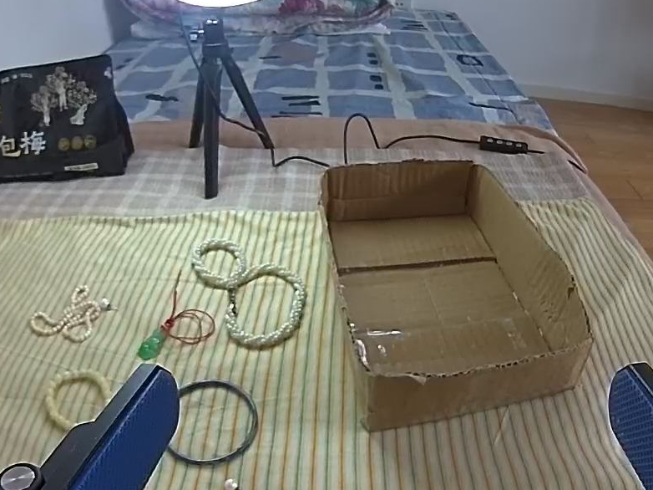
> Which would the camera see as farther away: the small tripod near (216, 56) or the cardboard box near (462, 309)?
The small tripod
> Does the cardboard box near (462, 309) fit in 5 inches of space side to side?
No
